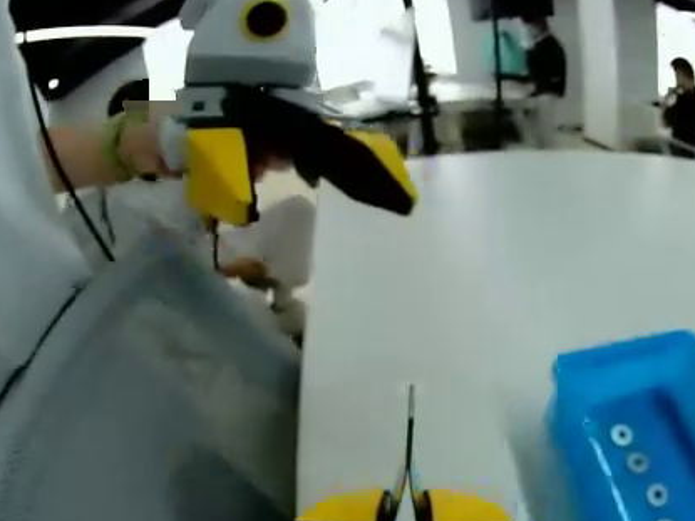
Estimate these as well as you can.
Input: Estimate depth: pixel <449, 294>. (in centimeters) Round it.
Output: 33 centimetres
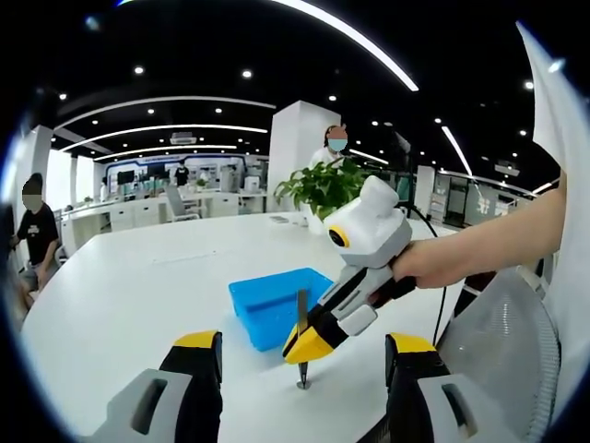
Input: Estimate depth: the tweezers at <302, 310>. (in centimeters) Round it.
Output: 18 centimetres
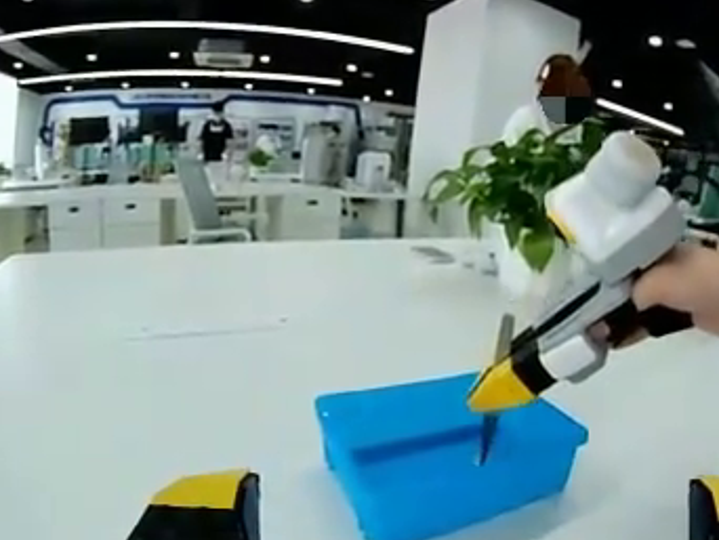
Input: Estimate depth: pixel <217, 78>. (in centimeters) Round it.
Output: 500 centimetres
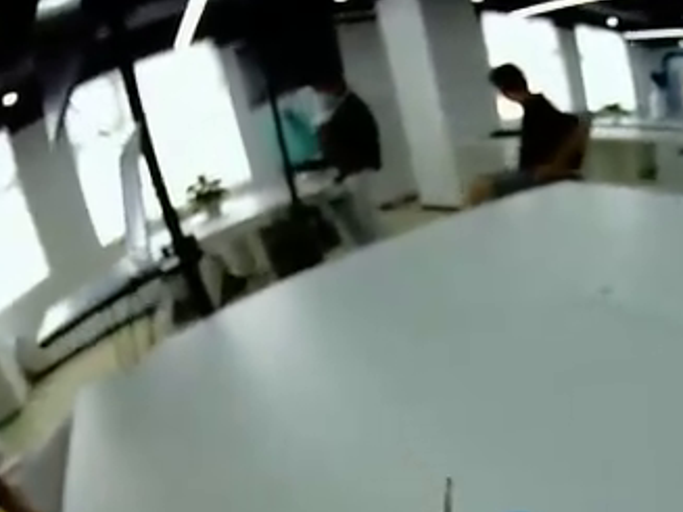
Input: Estimate depth: pixel <101, 335>. (in centimeters) Round it.
Output: 373 centimetres
